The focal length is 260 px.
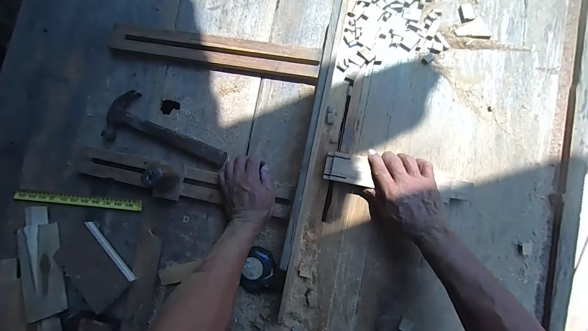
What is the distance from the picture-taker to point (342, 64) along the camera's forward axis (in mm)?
515

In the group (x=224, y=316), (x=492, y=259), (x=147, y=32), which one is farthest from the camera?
(x=147, y=32)

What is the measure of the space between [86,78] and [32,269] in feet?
1.317

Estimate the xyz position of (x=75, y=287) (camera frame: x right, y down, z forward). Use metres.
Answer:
(-0.434, 0.242, 0.519)

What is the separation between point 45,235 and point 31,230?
0.024 meters

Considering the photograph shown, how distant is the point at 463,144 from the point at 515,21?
25.8cm

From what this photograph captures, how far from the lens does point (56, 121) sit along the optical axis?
0.580 m

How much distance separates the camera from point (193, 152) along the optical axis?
0.512m

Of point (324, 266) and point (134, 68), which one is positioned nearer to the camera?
point (324, 266)

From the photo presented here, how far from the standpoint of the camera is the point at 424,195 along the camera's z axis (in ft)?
1.347

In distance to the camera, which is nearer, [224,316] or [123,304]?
[224,316]

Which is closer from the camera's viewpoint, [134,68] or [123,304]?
[123,304]

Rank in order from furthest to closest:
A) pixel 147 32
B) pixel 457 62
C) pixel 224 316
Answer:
pixel 147 32, pixel 457 62, pixel 224 316

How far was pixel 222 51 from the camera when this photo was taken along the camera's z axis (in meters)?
0.531

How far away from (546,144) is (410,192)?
0.926ft

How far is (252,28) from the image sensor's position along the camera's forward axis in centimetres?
55.1

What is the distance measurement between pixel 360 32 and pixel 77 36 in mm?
625

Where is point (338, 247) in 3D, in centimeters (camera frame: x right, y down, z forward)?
(8.2, 15.1, 48.2)

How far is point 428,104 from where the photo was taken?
493mm

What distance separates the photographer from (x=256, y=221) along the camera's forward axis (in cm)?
43.7

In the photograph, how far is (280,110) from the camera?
52.3 cm

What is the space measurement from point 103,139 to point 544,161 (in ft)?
2.798

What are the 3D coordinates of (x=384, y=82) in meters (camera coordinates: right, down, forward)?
(0.176, -0.161, 0.508)
